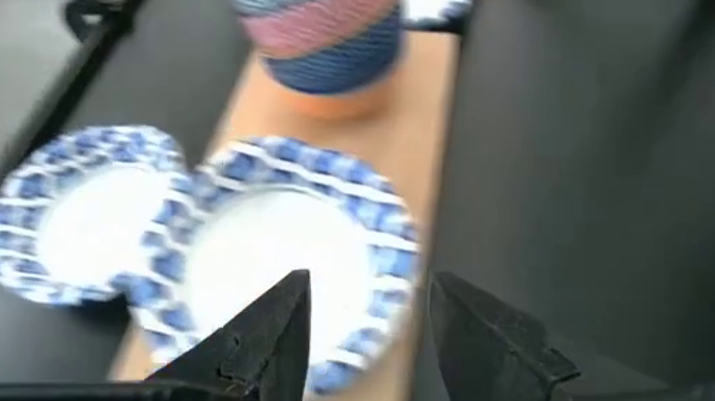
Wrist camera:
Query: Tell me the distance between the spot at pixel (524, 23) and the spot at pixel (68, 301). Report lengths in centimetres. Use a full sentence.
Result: Measured point to point, the spot at pixel (524, 23) and the spot at pixel (68, 301) are 52.5 centimetres apart.
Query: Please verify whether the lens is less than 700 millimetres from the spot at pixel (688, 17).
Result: yes
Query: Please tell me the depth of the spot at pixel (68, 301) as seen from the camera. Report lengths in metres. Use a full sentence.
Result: The range from the camera to the spot at pixel (68, 301) is 0.341 metres.
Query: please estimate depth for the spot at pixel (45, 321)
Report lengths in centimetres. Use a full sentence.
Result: The spot at pixel (45, 321) has a depth from the camera of 37.7 centimetres.
